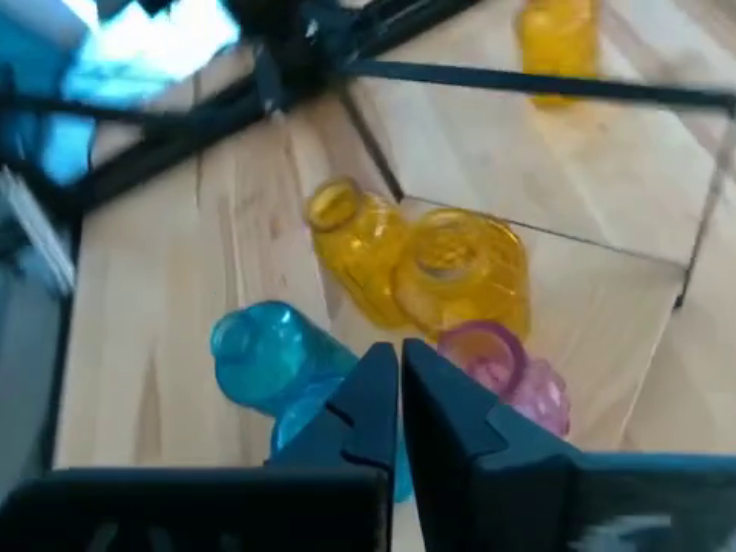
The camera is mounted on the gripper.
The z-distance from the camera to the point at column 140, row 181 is 24.9 inches.
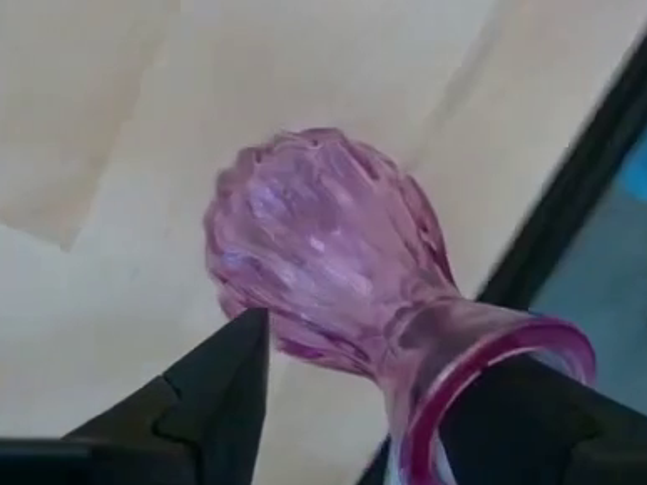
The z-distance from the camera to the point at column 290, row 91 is 6.7 inches.
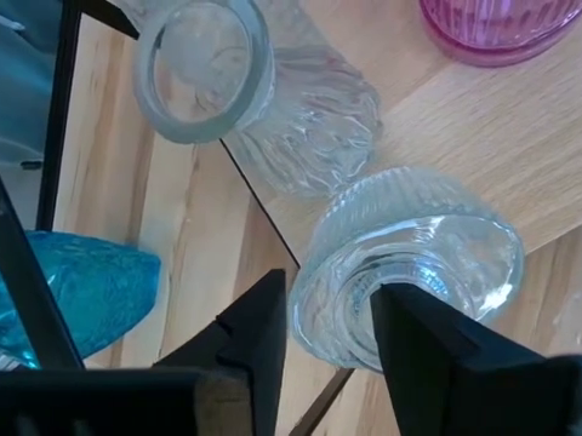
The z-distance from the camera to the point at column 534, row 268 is 8.0 inches.
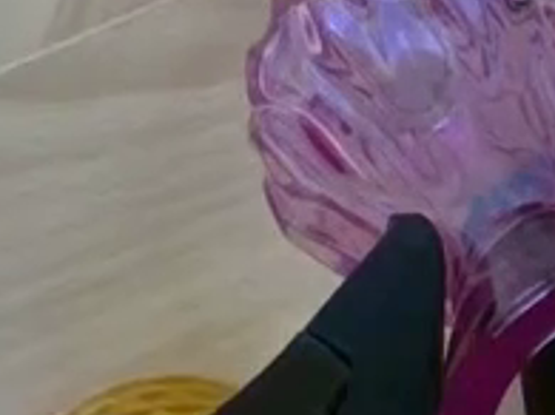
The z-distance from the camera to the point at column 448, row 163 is 4.4 inches.
